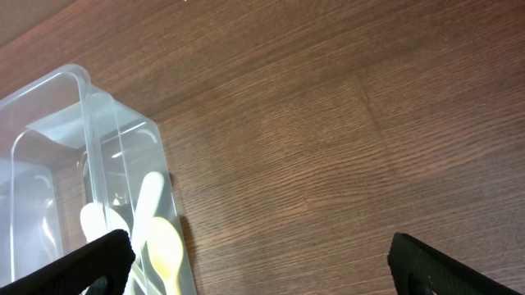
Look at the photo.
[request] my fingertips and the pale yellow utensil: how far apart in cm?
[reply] 17.1
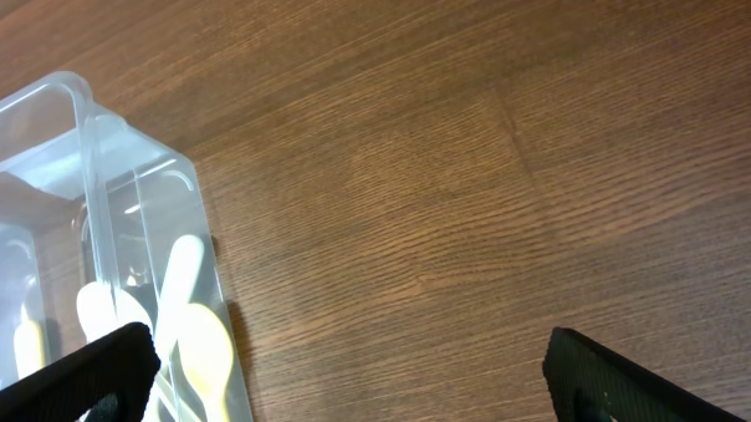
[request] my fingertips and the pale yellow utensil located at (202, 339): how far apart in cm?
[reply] 17.2
